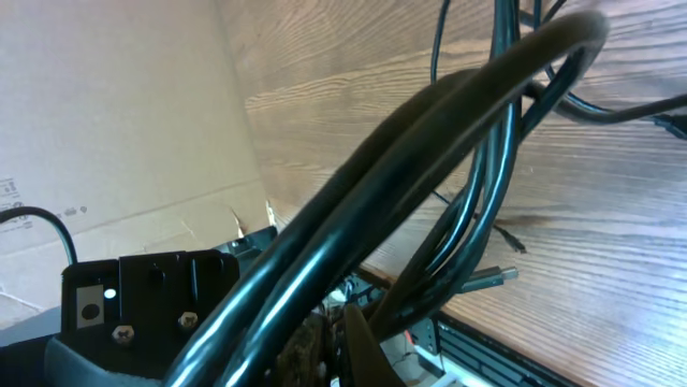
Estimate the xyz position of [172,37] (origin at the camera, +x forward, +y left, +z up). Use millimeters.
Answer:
(859, 418, 383)

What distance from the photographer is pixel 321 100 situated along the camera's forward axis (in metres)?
0.624

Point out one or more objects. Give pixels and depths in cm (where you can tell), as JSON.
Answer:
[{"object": "silver-tipped plug", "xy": [493, 275]}, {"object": "cardboard wall", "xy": [119, 119], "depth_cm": 82.0}]

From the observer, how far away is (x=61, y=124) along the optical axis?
758 millimetres

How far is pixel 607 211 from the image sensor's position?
295 mm

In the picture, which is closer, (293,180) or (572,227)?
(572,227)

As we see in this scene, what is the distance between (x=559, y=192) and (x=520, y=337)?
19.5 centimetres

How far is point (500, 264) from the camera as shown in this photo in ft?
1.331

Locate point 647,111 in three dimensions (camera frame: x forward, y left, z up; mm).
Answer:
(251, -223, 58)

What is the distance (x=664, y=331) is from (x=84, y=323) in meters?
0.404

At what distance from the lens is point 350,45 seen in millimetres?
510

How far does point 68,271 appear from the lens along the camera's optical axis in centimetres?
13.6

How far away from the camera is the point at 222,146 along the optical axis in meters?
0.966

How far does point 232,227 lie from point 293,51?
567mm

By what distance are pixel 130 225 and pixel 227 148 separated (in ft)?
1.014

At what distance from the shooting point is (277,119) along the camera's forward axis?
0.810 metres

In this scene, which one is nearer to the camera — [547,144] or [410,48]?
[547,144]

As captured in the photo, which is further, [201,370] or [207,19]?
[207,19]
